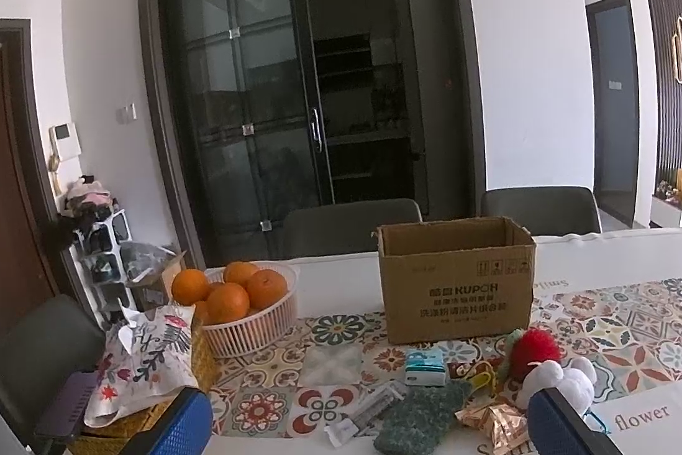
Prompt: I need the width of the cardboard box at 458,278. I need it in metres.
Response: 0.230 metres

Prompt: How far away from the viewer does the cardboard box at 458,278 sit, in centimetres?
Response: 54.6 centimetres

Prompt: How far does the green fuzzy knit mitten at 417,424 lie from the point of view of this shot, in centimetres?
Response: 42.5 centimetres

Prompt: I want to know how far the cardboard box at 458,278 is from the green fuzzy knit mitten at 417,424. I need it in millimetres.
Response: 223 millimetres

